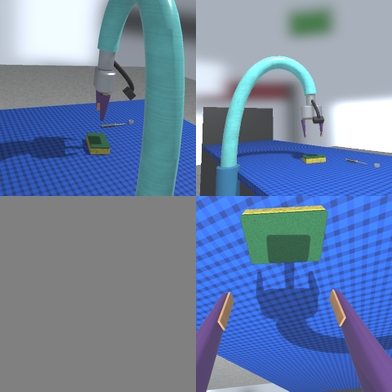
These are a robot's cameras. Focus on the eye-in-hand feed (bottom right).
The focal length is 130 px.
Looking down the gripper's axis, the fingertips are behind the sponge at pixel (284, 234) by 0.086 metres.
